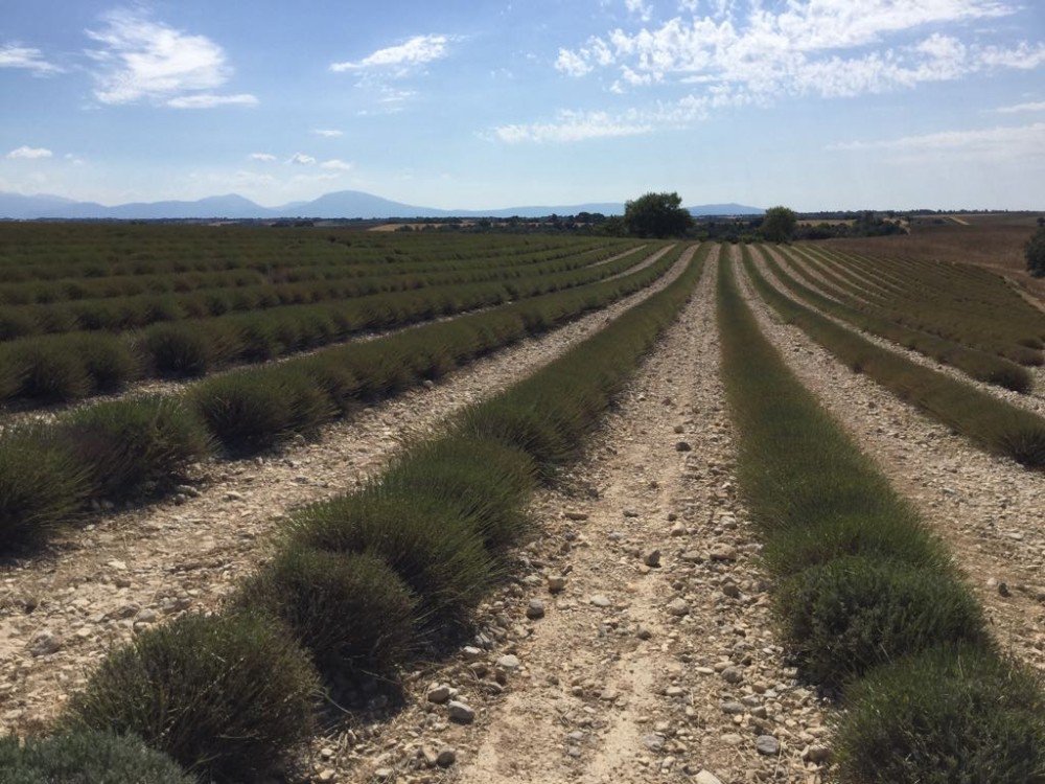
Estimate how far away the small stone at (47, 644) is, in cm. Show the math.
Edges: (30, 644), (61, 644)
Physical size ≈ 16.9 cm
Size in the image = 61 - 30 = 31 px
Focal length ≈ 760 px
Depth = focal length · physical size / size in the image = 760 · 16.9 / 31 = 414.3 cm
